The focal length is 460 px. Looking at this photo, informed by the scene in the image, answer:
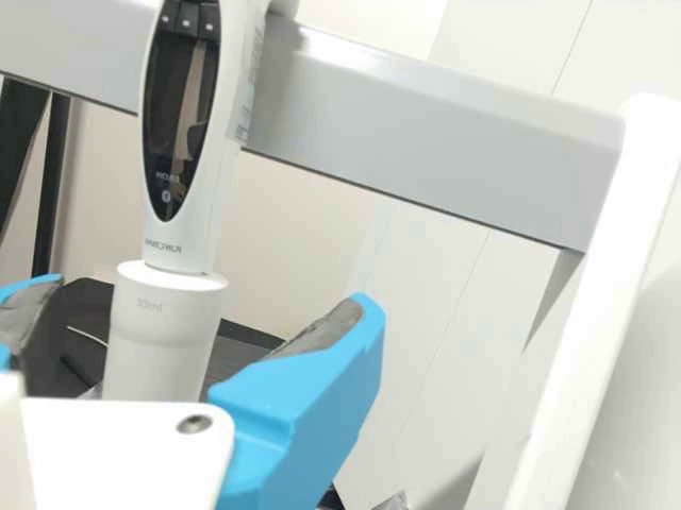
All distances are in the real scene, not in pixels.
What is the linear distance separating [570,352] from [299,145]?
124 millimetres

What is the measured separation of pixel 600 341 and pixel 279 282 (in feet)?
3.014

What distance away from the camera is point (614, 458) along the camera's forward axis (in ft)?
0.740

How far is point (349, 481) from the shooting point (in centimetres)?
41.1

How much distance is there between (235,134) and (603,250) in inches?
5.26

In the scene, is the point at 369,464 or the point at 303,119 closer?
the point at 303,119

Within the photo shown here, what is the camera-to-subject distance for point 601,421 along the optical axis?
23.3cm

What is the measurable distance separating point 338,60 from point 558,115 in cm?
8.1

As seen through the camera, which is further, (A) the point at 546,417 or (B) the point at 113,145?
(B) the point at 113,145

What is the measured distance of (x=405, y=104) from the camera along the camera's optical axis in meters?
0.169

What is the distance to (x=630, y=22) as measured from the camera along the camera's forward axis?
24.7 centimetres

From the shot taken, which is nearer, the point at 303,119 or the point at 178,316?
the point at 178,316

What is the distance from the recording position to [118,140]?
110.3 centimetres

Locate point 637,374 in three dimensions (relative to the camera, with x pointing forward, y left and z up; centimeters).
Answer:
(22.1, -13.8, -5.7)

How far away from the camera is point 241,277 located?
1063mm

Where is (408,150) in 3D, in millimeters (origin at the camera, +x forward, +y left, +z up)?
(172, -23, 39)

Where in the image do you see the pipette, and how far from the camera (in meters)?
(180,137), 0.143 meters

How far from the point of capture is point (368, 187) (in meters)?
0.178
